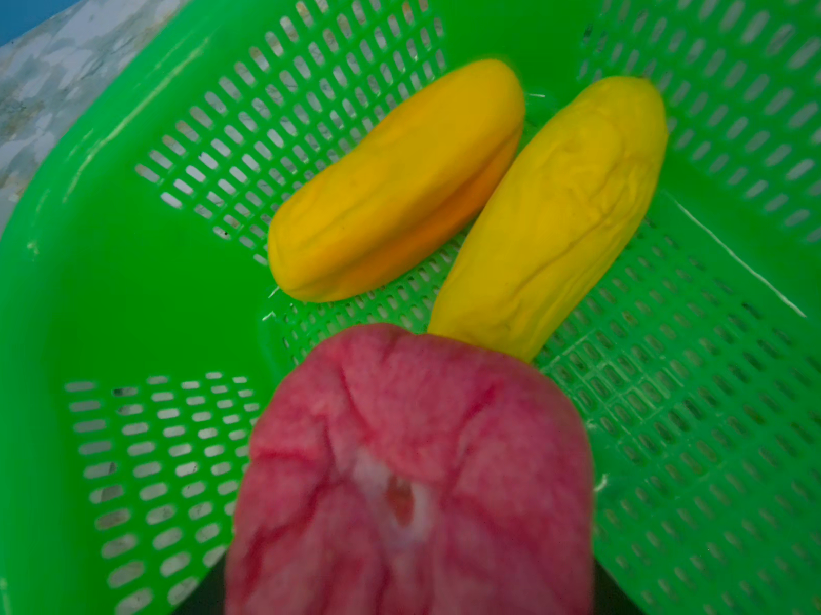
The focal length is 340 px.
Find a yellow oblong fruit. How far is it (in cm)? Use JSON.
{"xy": [388, 203], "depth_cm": 12.8}
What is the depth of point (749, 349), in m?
0.126
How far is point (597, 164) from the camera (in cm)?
10.6
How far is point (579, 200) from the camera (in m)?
0.106
